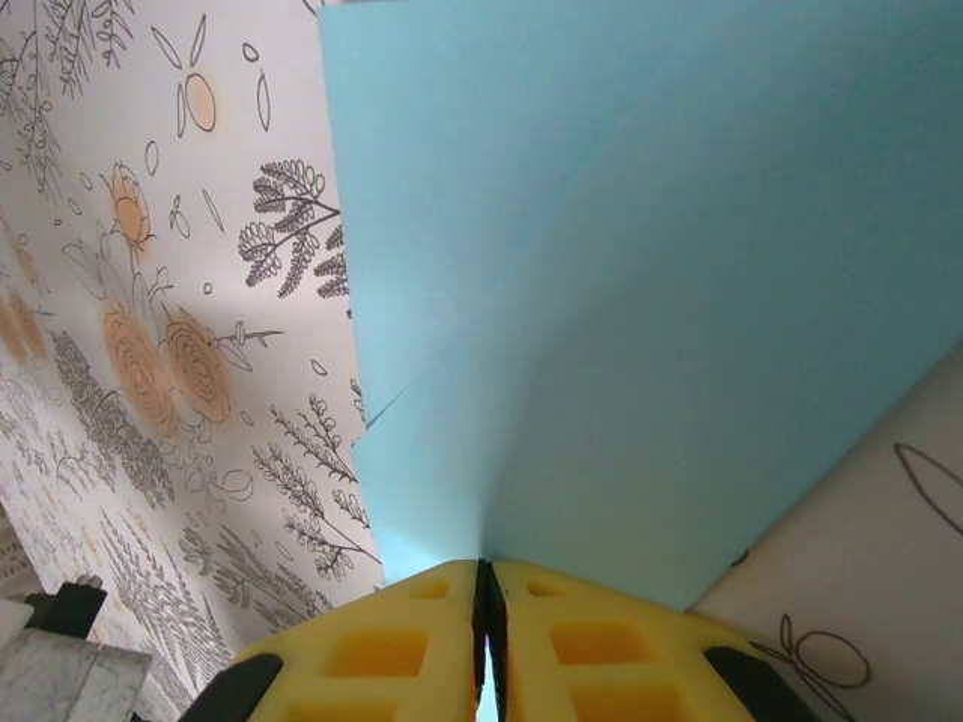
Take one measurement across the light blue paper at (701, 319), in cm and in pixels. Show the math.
True span: about 3.7 cm
Endpoints: (570, 188), (839, 457)
Span in pixels = sqrt((839 - 570)^2 + (457 - 188)^2) = 380 px
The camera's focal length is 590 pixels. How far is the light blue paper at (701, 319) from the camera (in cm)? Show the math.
Distance from the camera = focal length * true span / span in pixels = 590 * 3.7 / 380 = 5.7 cm
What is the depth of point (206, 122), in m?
0.099
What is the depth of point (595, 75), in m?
0.056
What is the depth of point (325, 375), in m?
0.104
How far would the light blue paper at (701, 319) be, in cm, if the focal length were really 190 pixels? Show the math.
Distance from the camera = focal length * true span / span in pixels = 190 * 3.7 / 380 = 1.9 cm
